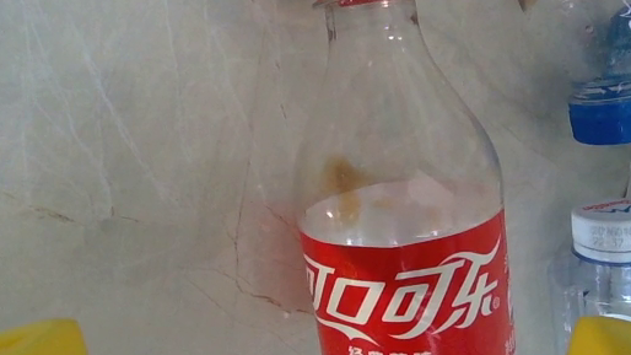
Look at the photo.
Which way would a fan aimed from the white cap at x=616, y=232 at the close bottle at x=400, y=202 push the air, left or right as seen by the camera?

left

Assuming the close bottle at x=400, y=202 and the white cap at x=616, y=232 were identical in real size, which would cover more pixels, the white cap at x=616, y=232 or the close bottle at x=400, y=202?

the close bottle

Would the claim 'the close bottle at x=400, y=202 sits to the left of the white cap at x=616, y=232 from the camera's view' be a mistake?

no

